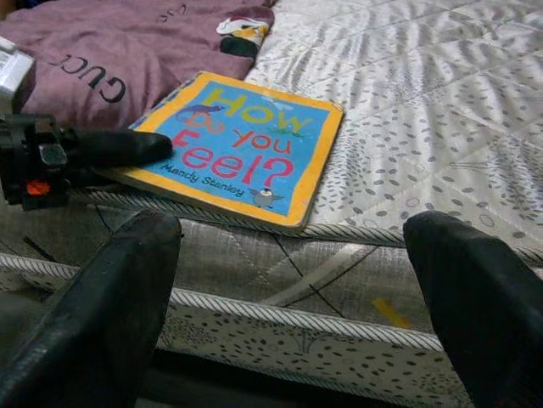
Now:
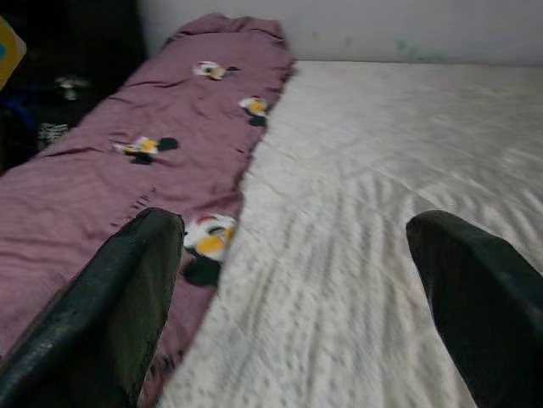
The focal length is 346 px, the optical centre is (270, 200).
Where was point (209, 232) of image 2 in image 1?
[243, 27]
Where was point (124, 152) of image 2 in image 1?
out of view
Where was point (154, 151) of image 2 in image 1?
out of view
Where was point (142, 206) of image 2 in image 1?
[174, 15]
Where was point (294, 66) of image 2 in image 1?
out of view
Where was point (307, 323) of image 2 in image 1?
[346, 79]
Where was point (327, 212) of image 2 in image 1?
[360, 23]
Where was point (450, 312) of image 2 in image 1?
on the gripper
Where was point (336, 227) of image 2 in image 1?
[370, 31]
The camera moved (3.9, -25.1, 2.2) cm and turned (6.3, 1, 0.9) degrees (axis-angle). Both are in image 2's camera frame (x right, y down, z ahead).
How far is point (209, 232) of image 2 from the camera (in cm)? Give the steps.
Same point in image 1: (243, 27)
Lens distortion: small
Without the rotation = (243, 27) rotated by (-6.3, -1, -0.9) degrees = (236, 72)
Disparity in y = 72 - 232 = -160 px
Pixels from centre = 72 - 200 = -128 px
Depth = (focal length × move down - pixels from centre × move ahead) / disparity = (346 × (-25.1) - (-128) × 2.2) / (-160) = (-8684.6 - (-281.6)) / (-160) = -8403 / (-160) = 52.5 cm
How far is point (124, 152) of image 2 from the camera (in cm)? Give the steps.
Same point in image 1: out of view, so can't triangulate
Depth ≈ 74.1 cm
